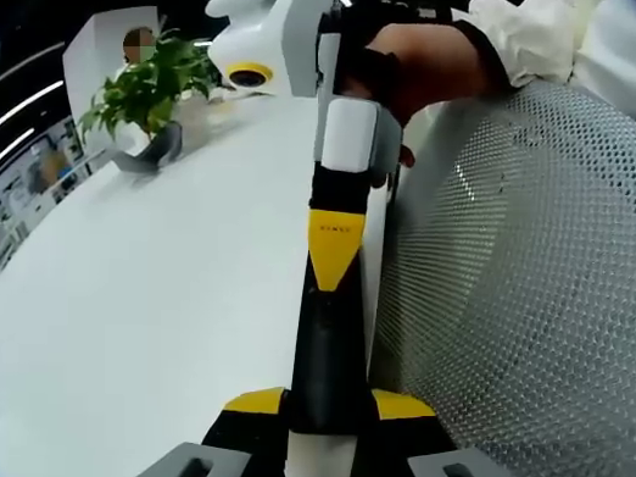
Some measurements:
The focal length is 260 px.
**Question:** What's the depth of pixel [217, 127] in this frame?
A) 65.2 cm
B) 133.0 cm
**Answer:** A

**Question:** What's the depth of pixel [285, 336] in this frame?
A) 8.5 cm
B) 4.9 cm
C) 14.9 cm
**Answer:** C

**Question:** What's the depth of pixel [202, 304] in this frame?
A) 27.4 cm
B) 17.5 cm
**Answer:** B

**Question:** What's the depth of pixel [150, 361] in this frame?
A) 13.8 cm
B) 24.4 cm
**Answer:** A

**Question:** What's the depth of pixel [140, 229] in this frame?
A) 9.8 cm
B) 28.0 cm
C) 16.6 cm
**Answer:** B

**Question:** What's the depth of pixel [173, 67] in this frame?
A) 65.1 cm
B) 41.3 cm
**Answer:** B

